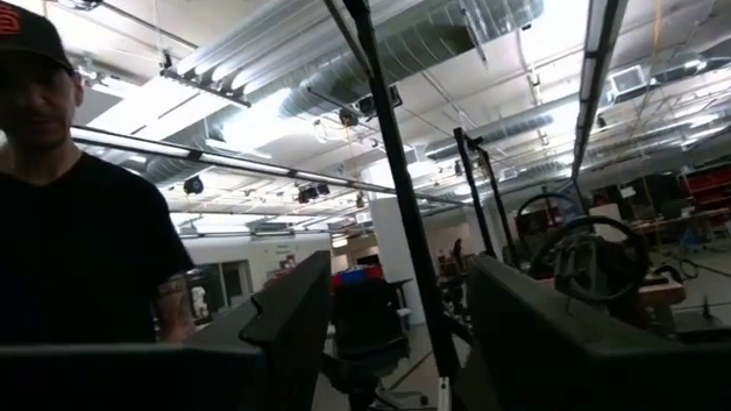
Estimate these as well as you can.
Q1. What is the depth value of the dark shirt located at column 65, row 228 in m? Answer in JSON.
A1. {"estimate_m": 0.70}

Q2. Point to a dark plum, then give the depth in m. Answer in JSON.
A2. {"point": null, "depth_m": null}

